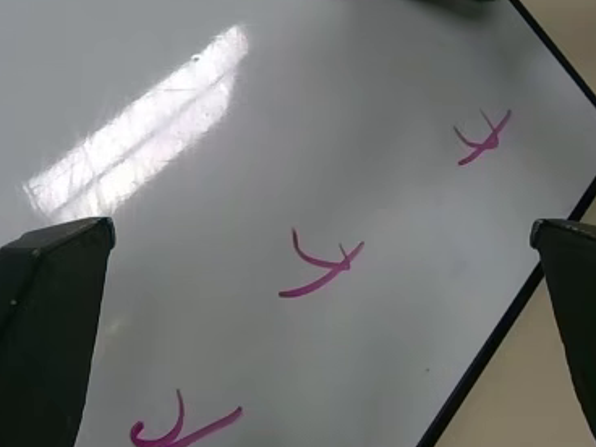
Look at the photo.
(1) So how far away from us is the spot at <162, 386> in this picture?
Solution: It's about 6.4 inches away.
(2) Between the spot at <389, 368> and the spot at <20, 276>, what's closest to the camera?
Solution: The spot at <20, 276>.
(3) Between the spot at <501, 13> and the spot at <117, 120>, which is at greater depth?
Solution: The spot at <501, 13> lies farther out.
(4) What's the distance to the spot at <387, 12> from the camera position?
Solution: 9.1 inches or so.
